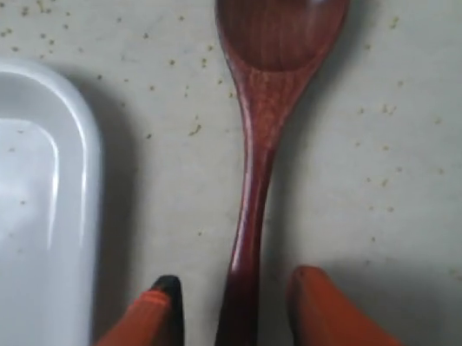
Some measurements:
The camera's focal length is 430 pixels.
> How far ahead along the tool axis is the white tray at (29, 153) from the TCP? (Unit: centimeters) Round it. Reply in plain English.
Along the tool axis, the white tray at (29, 153) sits beyond the tool tip by 3 cm.
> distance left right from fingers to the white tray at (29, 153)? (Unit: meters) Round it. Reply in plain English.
To be in line with the white tray at (29, 153), the fingertips should slide 0.07 m to the left.
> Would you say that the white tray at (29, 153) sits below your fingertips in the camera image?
No.
